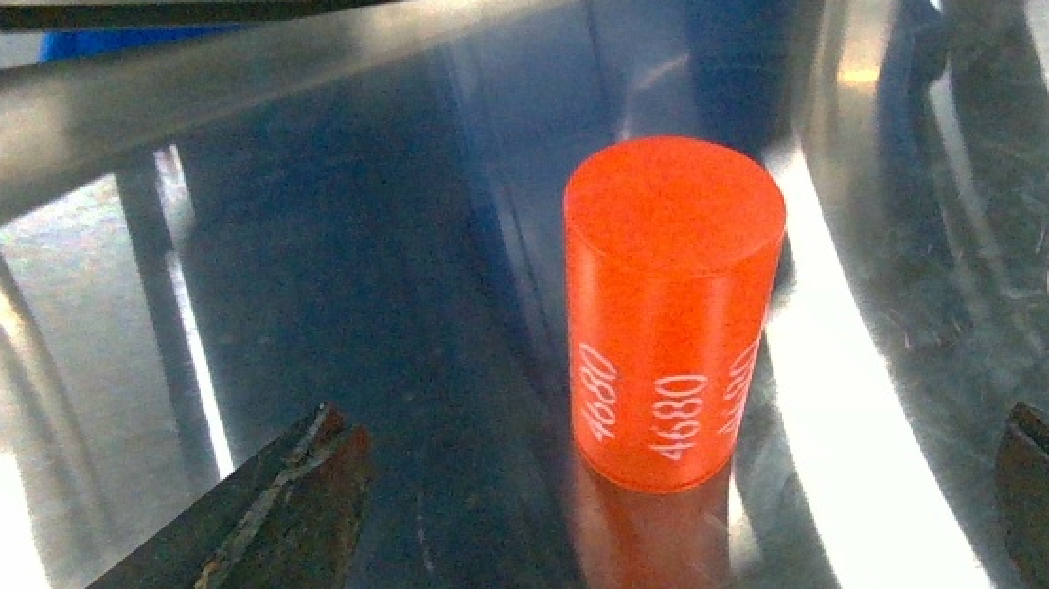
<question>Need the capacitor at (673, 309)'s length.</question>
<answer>Approx. 3.6 in</answer>
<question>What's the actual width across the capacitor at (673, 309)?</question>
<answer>Approx. 1.7 in</answer>
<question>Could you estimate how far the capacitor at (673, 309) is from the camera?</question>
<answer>Approx. 6.0 in</answer>
